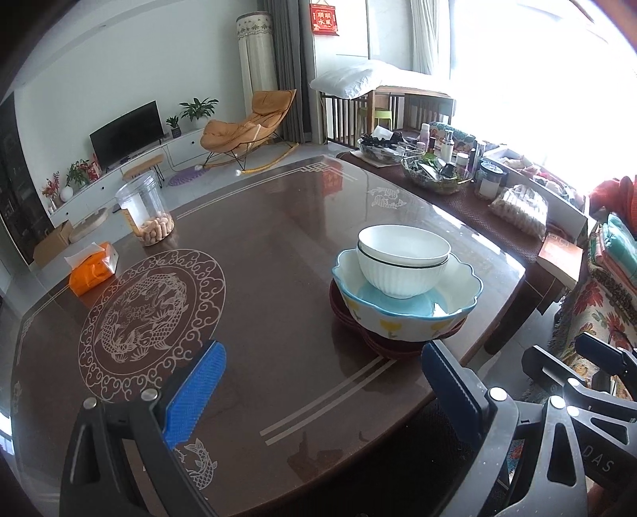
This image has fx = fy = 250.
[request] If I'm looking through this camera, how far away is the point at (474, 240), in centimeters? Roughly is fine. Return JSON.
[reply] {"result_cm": 44}
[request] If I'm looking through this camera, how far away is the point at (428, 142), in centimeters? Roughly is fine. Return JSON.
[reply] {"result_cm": 89}
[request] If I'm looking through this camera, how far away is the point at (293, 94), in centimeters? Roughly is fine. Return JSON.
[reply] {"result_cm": 175}
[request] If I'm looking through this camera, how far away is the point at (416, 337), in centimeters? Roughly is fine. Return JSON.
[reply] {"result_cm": 22}
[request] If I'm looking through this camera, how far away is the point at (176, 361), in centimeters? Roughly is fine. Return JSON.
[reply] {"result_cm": 29}
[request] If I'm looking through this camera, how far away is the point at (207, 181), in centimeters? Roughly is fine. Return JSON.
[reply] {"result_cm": 185}
